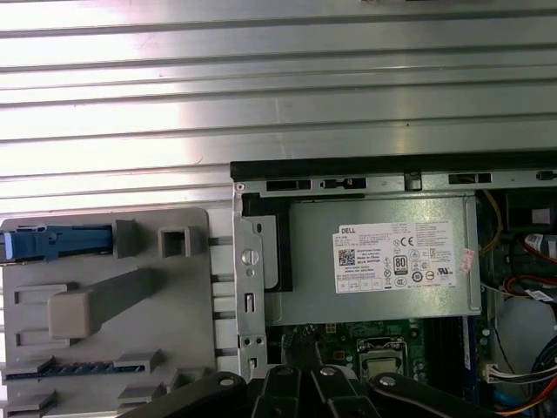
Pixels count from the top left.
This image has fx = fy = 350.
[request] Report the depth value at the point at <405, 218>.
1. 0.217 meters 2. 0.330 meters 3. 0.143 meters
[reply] 1
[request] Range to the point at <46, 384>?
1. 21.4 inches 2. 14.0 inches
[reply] 2
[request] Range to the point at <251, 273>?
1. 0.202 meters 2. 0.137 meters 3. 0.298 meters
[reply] 1
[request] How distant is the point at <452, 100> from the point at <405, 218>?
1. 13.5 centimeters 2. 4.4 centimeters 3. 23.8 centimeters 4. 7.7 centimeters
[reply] 3
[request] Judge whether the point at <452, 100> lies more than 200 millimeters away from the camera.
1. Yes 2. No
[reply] 1
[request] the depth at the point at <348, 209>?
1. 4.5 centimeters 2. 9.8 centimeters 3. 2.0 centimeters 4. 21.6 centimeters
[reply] 4
